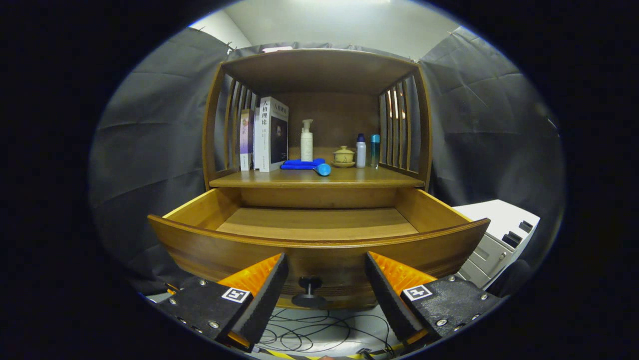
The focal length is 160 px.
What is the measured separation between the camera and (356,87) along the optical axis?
517mm

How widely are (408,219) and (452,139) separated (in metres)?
0.898

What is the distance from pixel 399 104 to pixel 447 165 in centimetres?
77.1

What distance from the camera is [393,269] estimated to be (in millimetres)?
105

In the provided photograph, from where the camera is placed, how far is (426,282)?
0.241 ft

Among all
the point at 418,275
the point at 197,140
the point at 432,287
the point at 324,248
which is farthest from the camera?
the point at 197,140

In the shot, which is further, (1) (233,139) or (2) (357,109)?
(2) (357,109)

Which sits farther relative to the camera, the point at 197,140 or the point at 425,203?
the point at 197,140

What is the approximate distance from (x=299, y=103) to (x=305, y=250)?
658mm

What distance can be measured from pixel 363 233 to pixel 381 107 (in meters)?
0.577

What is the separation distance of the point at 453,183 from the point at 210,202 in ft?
4.141

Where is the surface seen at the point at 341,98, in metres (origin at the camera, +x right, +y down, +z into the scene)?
(0.075, -0.426, 0.597)

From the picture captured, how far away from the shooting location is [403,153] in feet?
1.495

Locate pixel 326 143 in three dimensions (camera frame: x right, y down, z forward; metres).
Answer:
(0.011, -0.203, 0.650)

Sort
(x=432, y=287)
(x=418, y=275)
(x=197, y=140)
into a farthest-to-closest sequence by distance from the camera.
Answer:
(x=197, y=140)
(x=418, y=275)
(x=432, y=287)

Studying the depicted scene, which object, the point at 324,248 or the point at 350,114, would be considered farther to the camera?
the point at 350,114

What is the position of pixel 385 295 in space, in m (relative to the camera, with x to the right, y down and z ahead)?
(0.040, 0.081, 0.078)

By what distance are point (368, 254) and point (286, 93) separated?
715 mm

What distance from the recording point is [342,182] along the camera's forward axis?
340 millimetres

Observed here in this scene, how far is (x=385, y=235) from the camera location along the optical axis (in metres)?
0.327

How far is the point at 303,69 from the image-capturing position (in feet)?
1.189

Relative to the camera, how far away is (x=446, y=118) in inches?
32.30

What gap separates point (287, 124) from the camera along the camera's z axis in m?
0.618
